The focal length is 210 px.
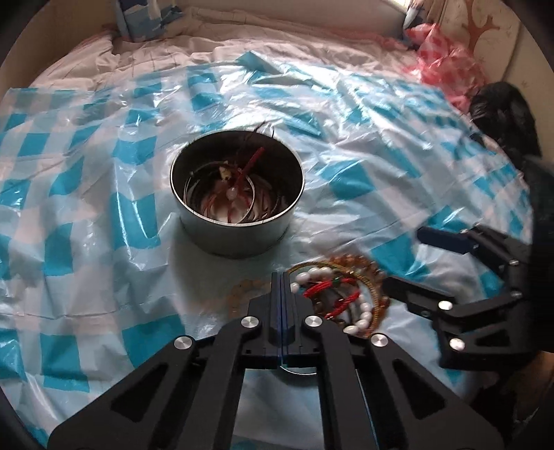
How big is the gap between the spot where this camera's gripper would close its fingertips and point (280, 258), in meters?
0.036

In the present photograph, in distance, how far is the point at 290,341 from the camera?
72 millimetres

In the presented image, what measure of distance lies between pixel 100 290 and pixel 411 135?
434 mm

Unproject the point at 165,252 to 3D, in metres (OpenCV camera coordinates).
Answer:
(-0.078, 0.019, 0.137)

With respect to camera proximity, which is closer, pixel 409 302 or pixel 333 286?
pixel 409 302

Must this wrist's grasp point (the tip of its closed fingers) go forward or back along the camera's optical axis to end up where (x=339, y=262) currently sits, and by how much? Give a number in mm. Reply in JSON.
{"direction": "forward", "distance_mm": 33}

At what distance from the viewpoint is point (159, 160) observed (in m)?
0.190

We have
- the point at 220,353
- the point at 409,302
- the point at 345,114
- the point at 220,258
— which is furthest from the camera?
the point at 345,114

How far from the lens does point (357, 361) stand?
0.208 ft

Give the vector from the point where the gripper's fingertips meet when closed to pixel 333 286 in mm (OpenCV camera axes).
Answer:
(42, 8, 14)

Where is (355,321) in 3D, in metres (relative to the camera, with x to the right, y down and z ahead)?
(0.059, 0.069, 0.138)

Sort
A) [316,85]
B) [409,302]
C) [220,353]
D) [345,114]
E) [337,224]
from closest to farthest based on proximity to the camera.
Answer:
[220,353] → [409,302] → [337,224] → [345,114] → [316,85]

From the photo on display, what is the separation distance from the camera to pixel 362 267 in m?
0.165

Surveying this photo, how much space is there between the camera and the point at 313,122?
0.901 ft

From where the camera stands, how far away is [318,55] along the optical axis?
0.511 metres

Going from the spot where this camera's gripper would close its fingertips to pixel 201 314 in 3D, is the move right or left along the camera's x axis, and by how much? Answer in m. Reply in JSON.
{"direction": "left", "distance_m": 0.048}

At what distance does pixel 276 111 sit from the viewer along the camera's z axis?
0.906 ft

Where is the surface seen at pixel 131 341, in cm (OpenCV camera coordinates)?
(-9.7, 7.8, 10.4)

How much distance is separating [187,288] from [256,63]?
46.4cm

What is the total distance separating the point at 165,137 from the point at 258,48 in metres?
0.426

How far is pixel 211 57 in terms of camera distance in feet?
1.288

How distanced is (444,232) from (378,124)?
0.720 feet

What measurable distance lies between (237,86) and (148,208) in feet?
0.959

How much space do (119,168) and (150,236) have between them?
0.294ft

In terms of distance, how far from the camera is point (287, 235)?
176 mm

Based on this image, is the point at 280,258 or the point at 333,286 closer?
the point at 333,286

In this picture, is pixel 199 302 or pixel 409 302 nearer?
pixel 409 302
